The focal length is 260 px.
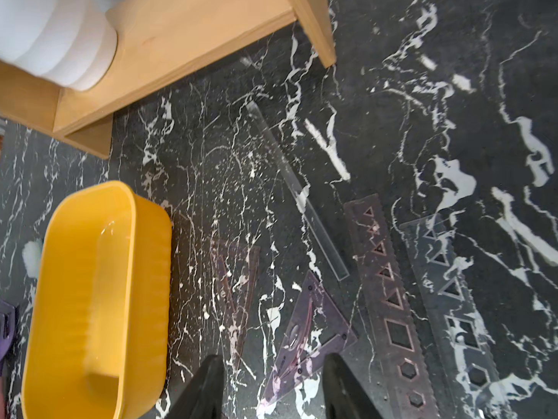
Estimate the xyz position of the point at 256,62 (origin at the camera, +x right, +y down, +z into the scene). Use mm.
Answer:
(-28, -171, 329)

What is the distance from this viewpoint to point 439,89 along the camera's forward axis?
23.1 centimetres

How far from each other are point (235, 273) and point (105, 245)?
22.3 cm

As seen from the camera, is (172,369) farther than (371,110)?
Yes

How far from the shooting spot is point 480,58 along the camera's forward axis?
223mm

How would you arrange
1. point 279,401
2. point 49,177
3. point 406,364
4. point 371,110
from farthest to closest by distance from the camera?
1. point 49,177
2. point 371,110
3. point 279,401
4. point 406,364

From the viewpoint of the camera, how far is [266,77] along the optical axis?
317mm

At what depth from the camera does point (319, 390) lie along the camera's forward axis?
212 mm

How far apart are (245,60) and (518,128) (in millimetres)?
290

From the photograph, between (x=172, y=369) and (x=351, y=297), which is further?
(x=172, y=369)

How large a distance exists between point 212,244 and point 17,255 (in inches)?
18.06

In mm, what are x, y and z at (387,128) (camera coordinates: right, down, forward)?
(99, -69, 242)

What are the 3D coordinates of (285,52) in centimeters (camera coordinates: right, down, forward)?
(0.7, -17.3, 31.3)

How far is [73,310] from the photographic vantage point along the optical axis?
1.066 ft

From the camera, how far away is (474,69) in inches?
8.79

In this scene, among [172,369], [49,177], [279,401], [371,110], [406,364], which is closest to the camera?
[406,364]

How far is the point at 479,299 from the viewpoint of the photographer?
0.185m

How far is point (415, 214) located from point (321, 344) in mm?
130

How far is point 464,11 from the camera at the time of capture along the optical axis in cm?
23.8

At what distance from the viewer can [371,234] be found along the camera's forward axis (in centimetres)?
22.4

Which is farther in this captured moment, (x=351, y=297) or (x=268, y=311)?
(x=268, y=311)

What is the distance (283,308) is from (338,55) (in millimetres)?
251

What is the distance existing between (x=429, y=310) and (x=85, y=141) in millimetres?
486
